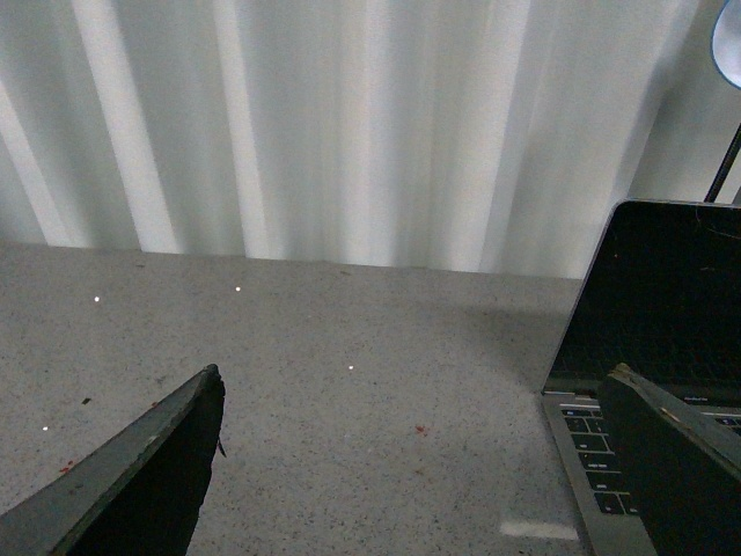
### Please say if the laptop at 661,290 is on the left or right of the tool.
I'd say right.

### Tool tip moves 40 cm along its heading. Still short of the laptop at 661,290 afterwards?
No.

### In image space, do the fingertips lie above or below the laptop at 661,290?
In the photo, the fingertips are below the laptop at 661,290.

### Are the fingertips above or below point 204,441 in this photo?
The fingertips appear above point 204,441 in the photo.

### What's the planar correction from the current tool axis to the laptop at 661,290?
Move 22.6 cm right and 11.9 cm down.

